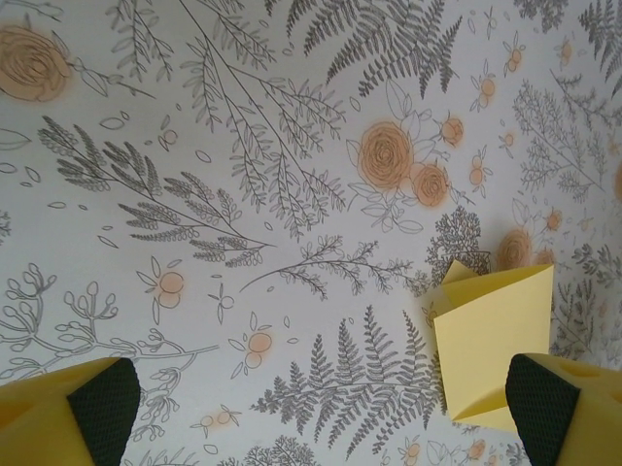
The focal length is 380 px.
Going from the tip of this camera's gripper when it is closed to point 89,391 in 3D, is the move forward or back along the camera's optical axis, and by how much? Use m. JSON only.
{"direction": "back", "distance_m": 0.018}

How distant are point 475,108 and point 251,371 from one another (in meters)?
0.222

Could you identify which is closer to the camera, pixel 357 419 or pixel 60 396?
pixel 60 396

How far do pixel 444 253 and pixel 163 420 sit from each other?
197 mm

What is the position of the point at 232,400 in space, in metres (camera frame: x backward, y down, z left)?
(-0.201, 0.089, 0.044)

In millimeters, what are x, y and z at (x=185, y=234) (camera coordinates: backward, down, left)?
(-179, 0, 61)

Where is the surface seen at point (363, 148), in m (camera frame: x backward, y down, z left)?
(-0.219, -0.049, -0.029)

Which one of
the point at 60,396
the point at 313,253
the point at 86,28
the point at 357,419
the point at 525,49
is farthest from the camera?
the point at 525,49

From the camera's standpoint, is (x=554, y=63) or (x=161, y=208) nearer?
(x=161, y=208)

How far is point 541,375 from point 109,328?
0.167 m

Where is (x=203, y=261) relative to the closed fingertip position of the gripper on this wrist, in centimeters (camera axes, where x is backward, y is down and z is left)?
(-9.1, -2.1, 5.6)

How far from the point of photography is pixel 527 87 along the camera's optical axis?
0.911ft

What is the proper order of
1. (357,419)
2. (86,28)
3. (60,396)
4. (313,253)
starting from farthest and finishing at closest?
(357,419) > (313,253) > (86,28) > (60,396)

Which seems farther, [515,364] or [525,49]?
[525,49]

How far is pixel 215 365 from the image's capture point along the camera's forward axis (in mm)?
194

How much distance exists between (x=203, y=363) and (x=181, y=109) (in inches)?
4.89

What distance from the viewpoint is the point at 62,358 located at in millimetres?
162

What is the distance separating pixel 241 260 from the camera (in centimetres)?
19.3

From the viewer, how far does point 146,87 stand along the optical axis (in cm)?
16.3

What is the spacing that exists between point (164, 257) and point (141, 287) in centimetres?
1.7

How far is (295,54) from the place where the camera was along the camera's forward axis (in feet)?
0.632

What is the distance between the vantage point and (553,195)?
310mm

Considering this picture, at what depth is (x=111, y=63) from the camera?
0.156 metres

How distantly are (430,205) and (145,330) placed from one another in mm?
182

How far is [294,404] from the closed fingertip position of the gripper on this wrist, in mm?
142

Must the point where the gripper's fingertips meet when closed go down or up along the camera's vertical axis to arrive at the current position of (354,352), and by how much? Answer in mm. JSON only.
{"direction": "down", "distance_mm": 40}

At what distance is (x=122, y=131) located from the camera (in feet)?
0.530
